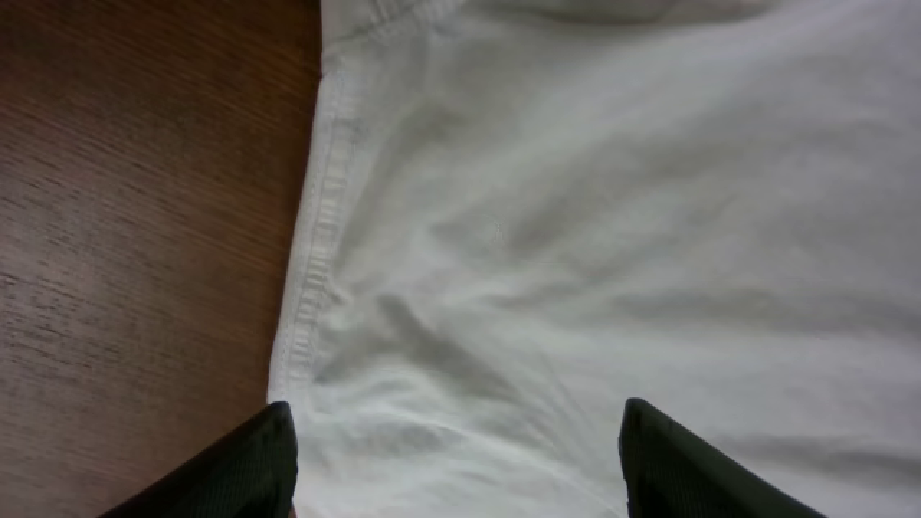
<question>Is the separation between the stitched hem located at (324, 216) and the tool tip below 20 cm? (Y/N)</question>
<answer>Y.</answer>
